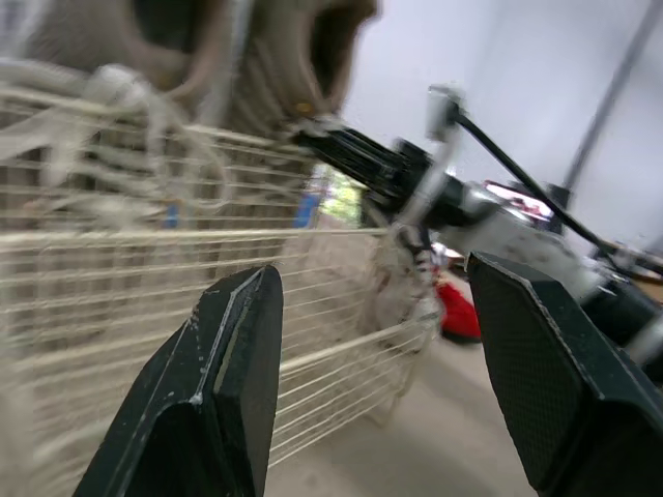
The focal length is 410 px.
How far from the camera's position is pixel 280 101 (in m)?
0.271

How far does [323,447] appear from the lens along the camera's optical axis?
265mm

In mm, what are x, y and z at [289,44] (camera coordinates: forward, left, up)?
(253, 28, 126)

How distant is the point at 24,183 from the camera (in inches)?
8.05

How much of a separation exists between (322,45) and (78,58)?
15.0cm

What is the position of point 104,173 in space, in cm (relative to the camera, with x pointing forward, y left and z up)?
(21.5, 12.2, 3.9)

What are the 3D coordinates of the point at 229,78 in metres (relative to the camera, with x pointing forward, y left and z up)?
(0.261, 0.067, 0.108)

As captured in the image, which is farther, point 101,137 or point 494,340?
point 101,137

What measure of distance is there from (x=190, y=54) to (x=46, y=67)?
7.3cm

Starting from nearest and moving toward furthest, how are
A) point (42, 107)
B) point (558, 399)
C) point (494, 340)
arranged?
1. point (558, 399)
2. point (494, 340)
3. point (42, 107)

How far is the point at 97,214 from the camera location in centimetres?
22.4

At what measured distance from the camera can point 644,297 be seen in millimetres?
258

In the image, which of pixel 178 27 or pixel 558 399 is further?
pixel 178 27

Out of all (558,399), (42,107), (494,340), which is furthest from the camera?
(42,107)

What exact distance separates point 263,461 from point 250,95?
0.245 metres

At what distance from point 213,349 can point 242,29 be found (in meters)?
0.256

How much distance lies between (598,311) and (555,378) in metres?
0.241

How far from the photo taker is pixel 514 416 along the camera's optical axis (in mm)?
76

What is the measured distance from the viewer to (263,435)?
7.0cm

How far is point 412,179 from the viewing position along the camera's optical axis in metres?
0.284

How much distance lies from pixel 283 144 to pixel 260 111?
28 millimetres

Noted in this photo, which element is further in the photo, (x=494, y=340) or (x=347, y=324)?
(x=347, y=324)

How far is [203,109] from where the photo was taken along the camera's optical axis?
24.5 cm
